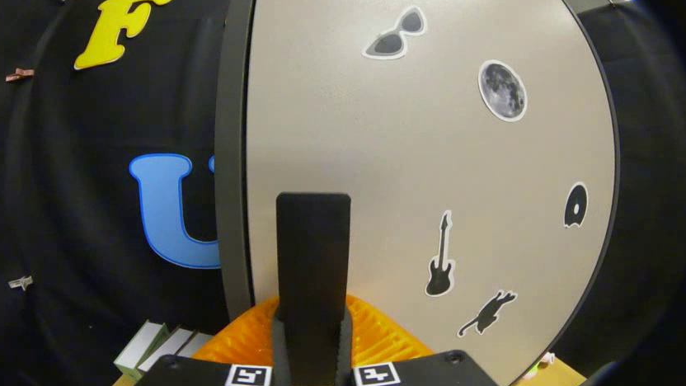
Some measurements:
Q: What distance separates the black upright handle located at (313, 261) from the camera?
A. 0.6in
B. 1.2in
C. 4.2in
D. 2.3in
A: C
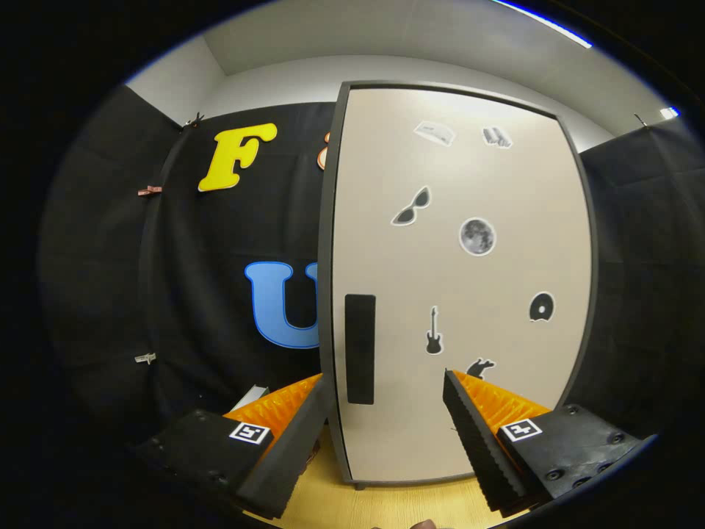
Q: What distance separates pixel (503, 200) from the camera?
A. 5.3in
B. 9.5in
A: B
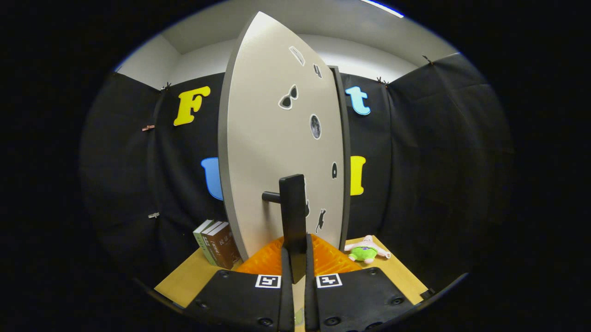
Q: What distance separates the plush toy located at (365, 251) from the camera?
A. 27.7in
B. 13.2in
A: B
